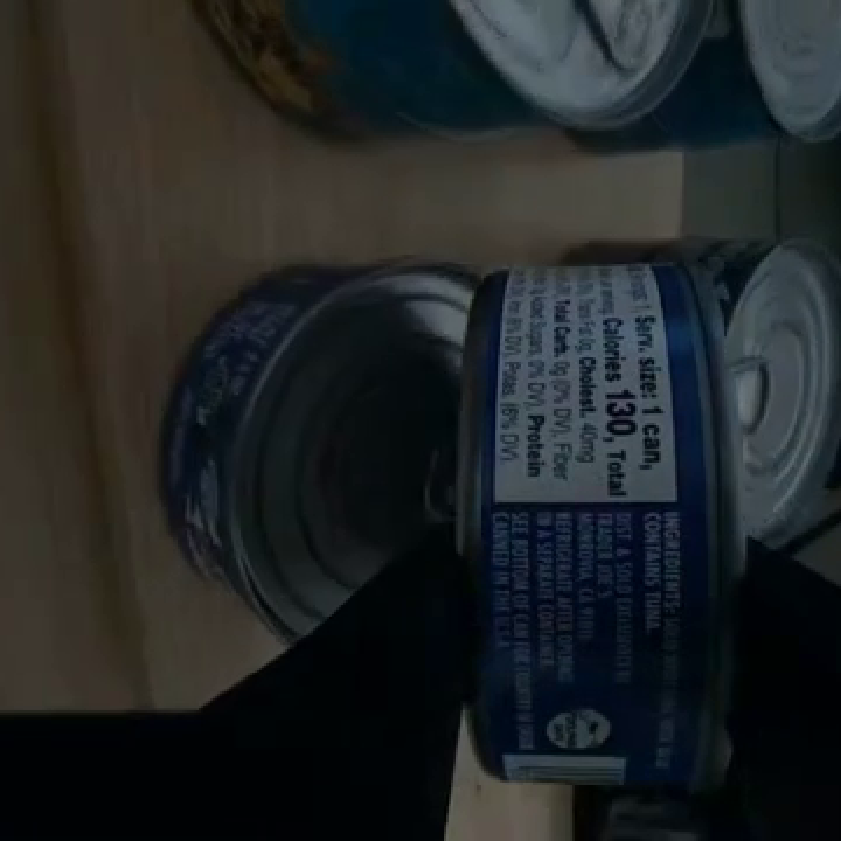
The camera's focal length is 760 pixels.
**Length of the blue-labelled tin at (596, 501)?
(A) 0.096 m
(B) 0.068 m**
B

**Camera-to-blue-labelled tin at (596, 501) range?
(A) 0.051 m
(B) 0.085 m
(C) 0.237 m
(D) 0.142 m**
B

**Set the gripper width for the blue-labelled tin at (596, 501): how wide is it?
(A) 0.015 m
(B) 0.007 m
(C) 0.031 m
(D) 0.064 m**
C

